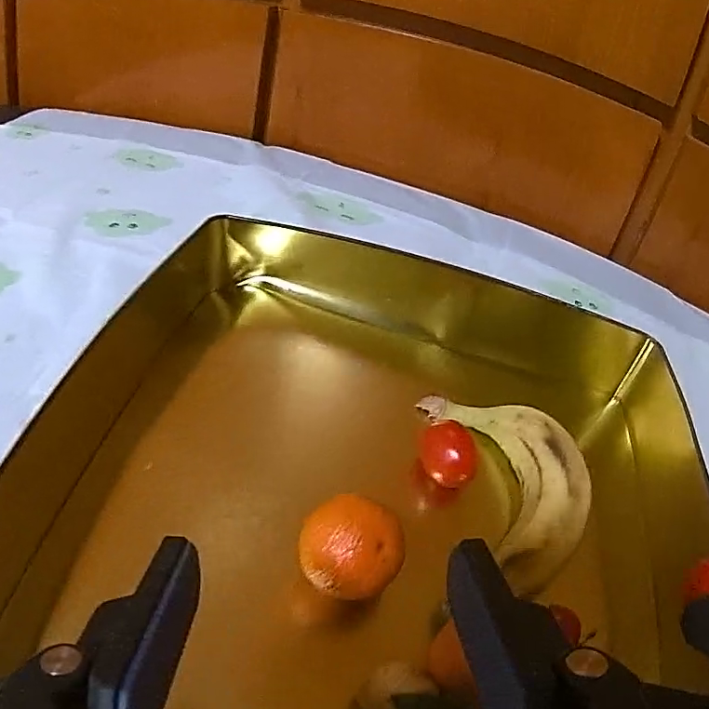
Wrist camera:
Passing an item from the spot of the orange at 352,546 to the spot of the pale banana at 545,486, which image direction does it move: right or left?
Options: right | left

right

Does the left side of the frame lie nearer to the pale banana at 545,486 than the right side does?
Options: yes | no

no

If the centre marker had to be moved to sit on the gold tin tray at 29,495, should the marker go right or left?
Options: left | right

left

